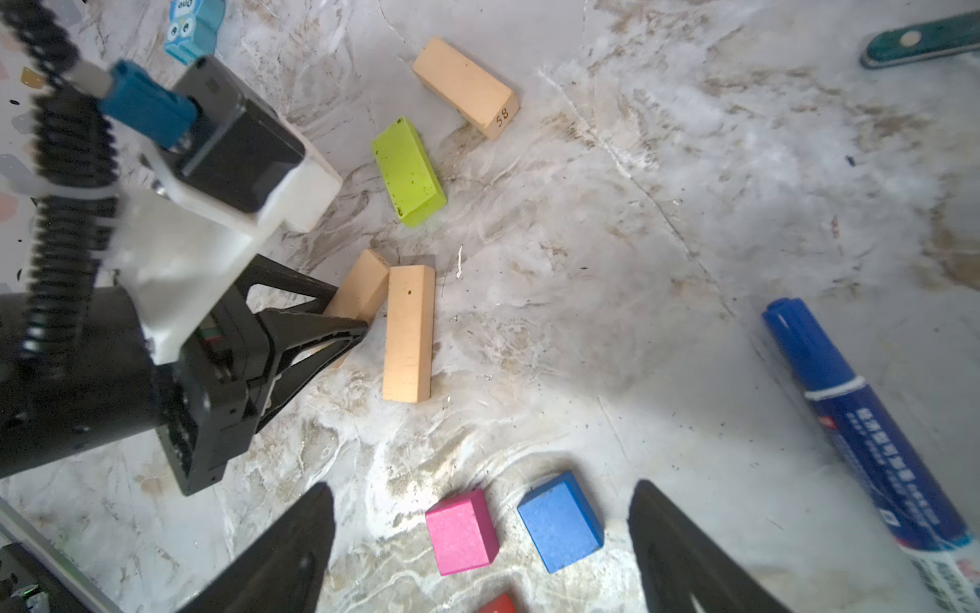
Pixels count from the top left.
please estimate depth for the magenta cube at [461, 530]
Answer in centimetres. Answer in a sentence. The z-distance from the camera to the magenta cube at [461, 530] is 18 cm.
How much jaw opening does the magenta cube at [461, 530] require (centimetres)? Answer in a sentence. To grasp the magenta cube at [461, 530], the gripper must open about 3 cm.
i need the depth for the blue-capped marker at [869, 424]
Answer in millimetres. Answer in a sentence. The z-distance from the camera to the blue-capped marker at [869, 424] is 123 mm.
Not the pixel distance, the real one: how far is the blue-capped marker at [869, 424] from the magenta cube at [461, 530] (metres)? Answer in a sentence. As the crow flies, the blue-capped marker at [869, 424] to the magenta cube at [461, 530] is 0.17 m.
